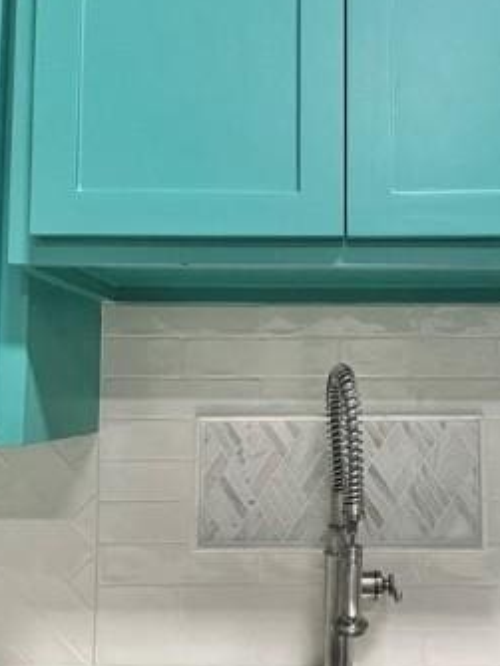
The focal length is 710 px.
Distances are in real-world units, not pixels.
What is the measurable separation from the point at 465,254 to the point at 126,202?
1.38 feet

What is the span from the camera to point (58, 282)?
3.43ft

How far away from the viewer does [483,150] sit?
33.6 inches

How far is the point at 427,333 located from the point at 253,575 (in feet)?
1.62

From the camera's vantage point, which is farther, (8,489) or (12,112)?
(8,489)

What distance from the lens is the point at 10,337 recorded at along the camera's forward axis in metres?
0.97

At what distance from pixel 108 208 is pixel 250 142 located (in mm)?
191

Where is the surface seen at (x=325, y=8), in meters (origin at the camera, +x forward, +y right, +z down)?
(0.88, 0.10, -0.40)

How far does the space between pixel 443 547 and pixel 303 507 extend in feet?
0.79

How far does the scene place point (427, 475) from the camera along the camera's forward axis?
3.77ft

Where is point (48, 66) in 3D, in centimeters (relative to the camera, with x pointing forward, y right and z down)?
(92, -24, -33)

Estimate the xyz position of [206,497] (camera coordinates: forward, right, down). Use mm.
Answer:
(1192, -69, 276)

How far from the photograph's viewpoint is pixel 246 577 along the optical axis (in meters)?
1.17

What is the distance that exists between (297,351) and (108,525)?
0.43m

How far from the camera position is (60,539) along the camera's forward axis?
3.99ft

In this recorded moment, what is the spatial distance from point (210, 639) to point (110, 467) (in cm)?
33

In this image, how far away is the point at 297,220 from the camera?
0.87m

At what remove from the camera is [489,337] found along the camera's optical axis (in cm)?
116

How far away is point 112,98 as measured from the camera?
92 cm

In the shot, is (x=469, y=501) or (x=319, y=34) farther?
(x=469, y=501)

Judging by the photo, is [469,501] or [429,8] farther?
[469,501]
